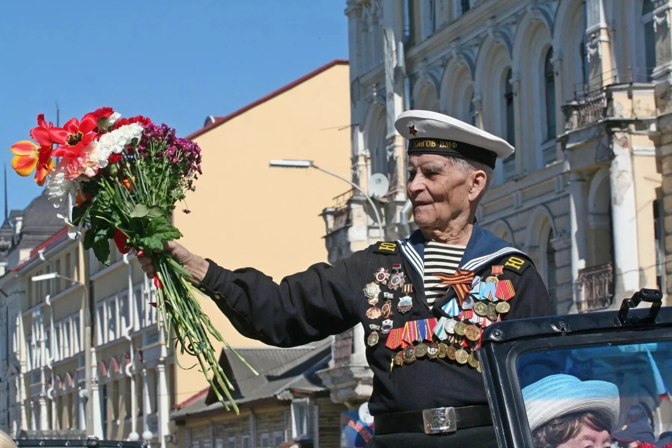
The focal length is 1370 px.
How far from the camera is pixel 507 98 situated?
28016 millimetres

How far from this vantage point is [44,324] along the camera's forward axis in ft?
231

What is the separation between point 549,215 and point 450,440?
22.0 metres

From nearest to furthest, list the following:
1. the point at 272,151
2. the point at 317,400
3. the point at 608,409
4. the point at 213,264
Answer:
the point at 608,409, the point at 213,264, the point at 317,400, the point at 272,151

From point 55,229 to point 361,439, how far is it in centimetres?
5264

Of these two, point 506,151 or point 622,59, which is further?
point 622,59

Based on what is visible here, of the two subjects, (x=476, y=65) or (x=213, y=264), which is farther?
(x=476, y=65)

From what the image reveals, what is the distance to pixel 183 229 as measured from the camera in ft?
156

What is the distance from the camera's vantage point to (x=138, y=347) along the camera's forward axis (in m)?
54.4

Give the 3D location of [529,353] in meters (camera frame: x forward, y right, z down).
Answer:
(3.49, 0.49, 0.33)

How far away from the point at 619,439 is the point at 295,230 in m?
46.7

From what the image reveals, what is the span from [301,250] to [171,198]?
148 ft

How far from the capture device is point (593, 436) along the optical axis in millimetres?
3537

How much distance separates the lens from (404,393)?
431cm

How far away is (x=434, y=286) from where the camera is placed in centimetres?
454

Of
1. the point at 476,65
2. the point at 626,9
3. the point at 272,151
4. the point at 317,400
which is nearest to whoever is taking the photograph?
the point at 626,9

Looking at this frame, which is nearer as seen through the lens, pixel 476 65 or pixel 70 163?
pixel 70 163

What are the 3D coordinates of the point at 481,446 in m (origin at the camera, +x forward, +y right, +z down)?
(4.06, 0.43, 0.66)

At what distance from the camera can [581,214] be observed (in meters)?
24.2

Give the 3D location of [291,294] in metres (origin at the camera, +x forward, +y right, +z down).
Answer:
(4.55, -0.15, 0.23)

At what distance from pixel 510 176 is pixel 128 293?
98.5 ft

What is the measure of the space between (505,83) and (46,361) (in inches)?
1829

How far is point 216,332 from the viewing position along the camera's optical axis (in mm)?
4656
